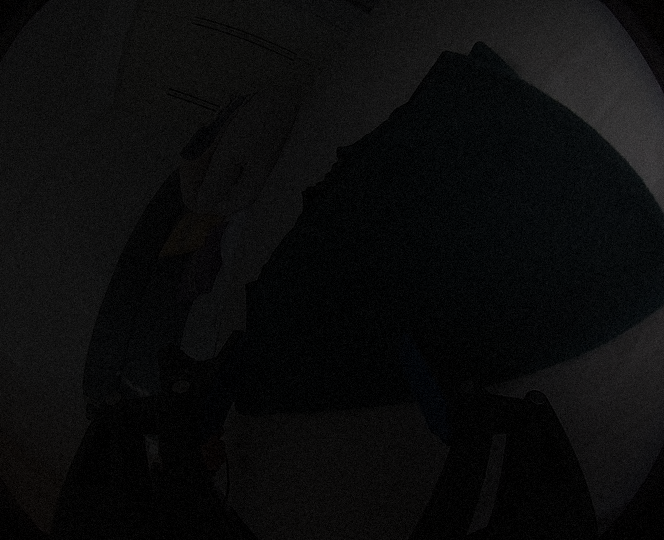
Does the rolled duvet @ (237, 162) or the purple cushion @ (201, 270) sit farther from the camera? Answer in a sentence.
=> The purple cushion is more distant.
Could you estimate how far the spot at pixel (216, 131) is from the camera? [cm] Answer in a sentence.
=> I'd say 104.5 cm.
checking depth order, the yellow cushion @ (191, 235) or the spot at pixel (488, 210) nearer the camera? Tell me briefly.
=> Going with the spot at pixel (488, 210).
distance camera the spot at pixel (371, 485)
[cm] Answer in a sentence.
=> The spot at pixel (371, 485) sits about 10.4 cm away.
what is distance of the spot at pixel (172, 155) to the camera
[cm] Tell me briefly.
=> 185.4 cm from the camera.
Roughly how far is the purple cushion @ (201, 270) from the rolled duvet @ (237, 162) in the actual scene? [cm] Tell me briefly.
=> ~54.2 cm
